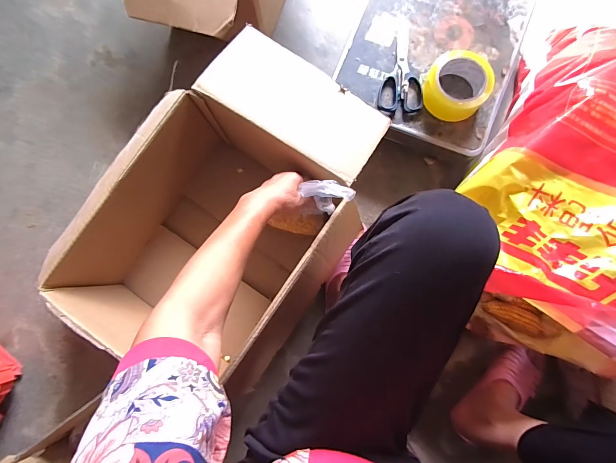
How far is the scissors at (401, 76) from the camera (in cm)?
62.7
